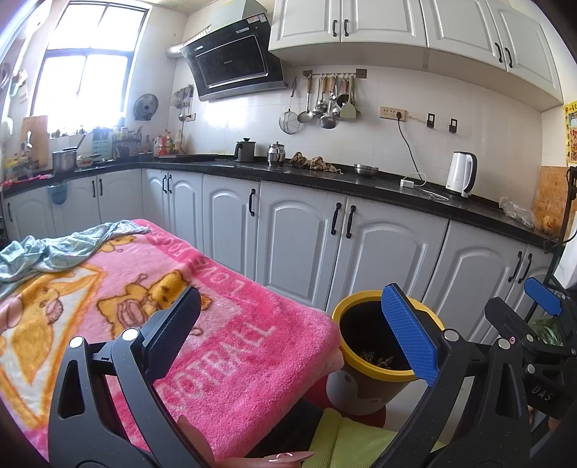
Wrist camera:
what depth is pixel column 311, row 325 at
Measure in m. ~0.342 meters
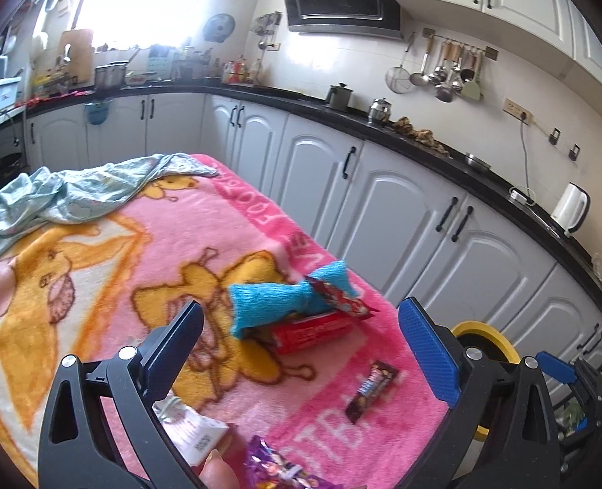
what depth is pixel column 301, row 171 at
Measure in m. ~1.020 meters
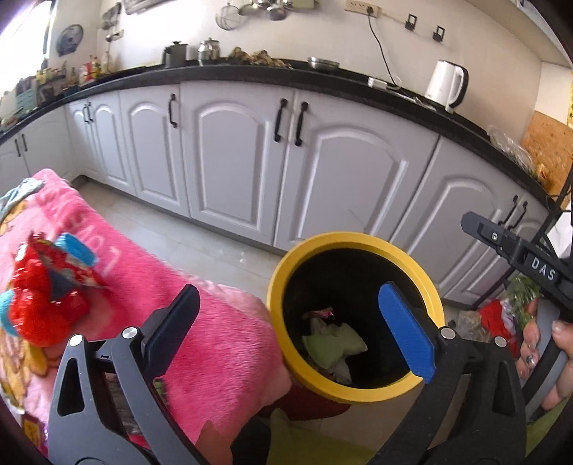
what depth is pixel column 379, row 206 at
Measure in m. ~0.623 meters
